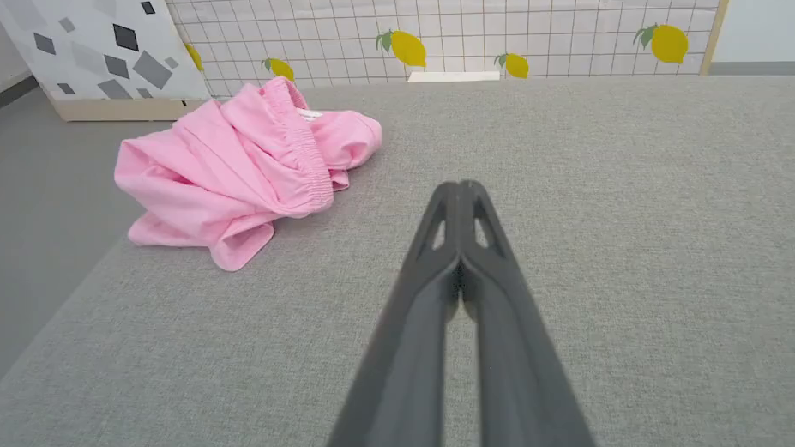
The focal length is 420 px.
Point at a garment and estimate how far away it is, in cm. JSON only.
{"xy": [248, 166], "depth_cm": 30.2}
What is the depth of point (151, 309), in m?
0.28
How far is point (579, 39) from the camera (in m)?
0.94
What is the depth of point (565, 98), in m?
0.44
